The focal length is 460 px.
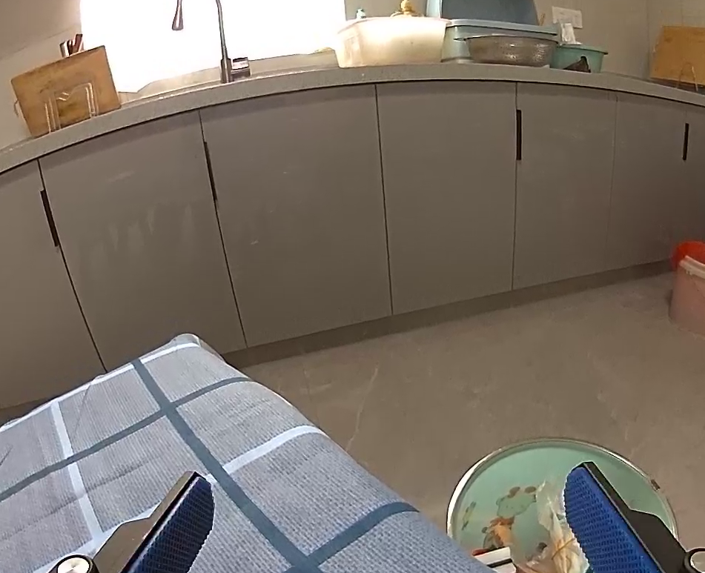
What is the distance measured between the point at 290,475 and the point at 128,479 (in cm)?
13.3

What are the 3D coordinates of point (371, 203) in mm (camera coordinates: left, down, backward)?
(-46, -216, -1180)

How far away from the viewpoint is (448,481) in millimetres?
863

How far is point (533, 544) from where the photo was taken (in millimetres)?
393

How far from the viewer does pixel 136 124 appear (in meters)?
0.950

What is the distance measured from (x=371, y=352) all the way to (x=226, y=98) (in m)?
0.791

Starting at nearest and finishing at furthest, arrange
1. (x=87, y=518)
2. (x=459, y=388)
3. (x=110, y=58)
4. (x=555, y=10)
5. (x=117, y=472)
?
(x=87, y=518)
(x=117, y=472)
(x=459, y=388)
(x=110, y=58)
(x=555, y=10)

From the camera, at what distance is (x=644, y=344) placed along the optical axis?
3.926ft

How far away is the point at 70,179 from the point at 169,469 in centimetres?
93.6

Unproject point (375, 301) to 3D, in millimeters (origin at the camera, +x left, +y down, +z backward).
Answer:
(-65, 41, -1298)

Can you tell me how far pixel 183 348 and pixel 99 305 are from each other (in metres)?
0.774

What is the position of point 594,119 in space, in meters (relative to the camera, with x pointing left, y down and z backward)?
(-0.736, -0.547, -1.229)

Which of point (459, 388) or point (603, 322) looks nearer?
point (459, 388)

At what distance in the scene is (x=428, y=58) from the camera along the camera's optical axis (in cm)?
109.3

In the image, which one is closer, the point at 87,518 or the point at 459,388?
the point at 87,518

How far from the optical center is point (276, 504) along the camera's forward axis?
0.902ft

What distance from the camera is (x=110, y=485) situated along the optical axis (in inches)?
11.68

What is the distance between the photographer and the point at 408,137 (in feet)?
3.709

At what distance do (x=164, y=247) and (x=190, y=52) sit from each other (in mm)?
777

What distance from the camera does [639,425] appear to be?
911 mm

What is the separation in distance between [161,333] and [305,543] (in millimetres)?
1042

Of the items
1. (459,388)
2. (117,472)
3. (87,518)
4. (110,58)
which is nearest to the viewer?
(87,518)

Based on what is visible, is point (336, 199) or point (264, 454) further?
point (336, 199)
